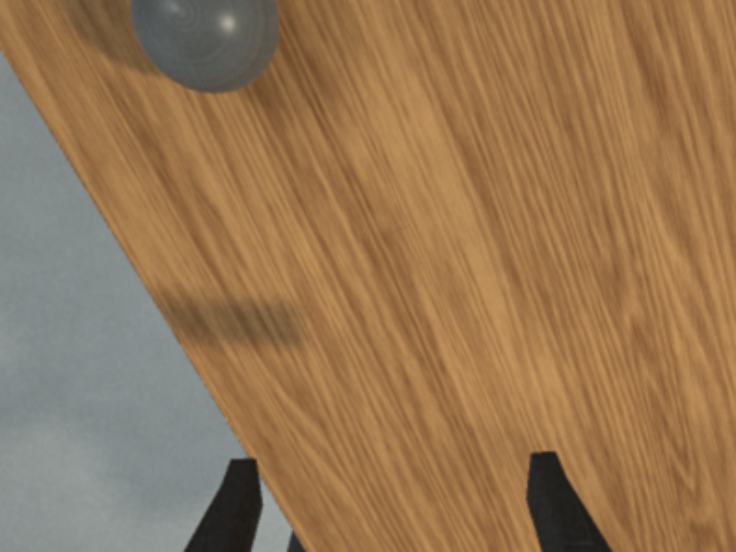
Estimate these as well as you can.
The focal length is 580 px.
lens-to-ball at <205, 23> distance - 16.1 centimeters.
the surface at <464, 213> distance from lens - 21.5 centimeters.
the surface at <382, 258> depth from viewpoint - 22.3 centimeters.
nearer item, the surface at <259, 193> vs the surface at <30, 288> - The surface at <259, 193>.
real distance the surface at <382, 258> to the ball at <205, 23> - 10.0 centimeters.
